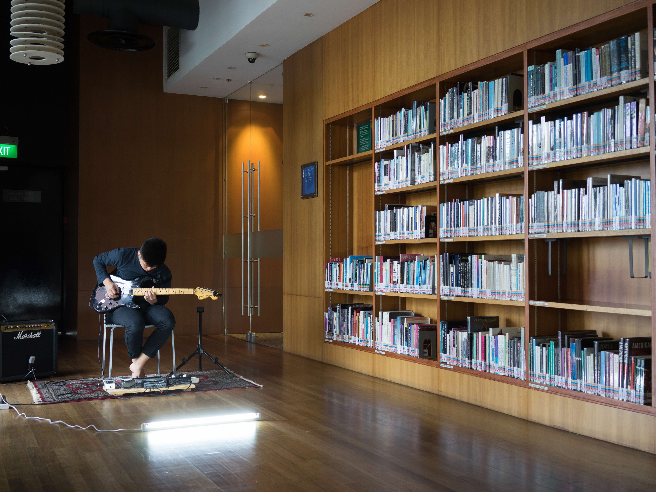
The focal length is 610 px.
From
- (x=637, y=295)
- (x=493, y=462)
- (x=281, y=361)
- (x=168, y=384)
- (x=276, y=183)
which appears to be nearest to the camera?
(x=493, y=462)

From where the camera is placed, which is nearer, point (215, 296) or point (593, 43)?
point (593, 43)

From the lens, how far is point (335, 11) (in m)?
5.72

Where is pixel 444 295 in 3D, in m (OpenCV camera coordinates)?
(0.88, 0.37, 4.68)

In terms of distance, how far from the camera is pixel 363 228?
6240 mm

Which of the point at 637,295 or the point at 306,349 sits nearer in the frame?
the point at 637,295

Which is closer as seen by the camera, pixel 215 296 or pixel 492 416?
pixel 492 416

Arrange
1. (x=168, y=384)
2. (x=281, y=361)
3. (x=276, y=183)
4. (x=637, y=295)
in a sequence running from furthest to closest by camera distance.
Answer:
(x=276, y=183) > (x=281, y=361) > (x=168, y=384) > (x=637, y=295)

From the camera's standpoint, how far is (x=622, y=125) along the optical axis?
3.40 m

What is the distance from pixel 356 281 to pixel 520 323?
68.8 inches

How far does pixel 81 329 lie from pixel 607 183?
6.86 meters

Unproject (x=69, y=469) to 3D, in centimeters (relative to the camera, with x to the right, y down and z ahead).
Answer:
(-124, 108, 292)

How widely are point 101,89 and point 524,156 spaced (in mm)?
6305

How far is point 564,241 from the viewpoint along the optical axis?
4.02 meters

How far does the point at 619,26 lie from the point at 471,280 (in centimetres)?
186

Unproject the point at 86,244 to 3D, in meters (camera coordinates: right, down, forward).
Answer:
(-3.24, -0.02, 8.15)

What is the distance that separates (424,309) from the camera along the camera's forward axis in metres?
5.36

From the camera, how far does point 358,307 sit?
5.87m

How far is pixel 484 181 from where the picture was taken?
15.5 feet

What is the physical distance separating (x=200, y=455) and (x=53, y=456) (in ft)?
2.48

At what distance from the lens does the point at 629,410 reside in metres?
3.32

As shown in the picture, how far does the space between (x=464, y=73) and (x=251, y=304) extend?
4748 mm

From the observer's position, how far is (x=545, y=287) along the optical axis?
4.00 meters
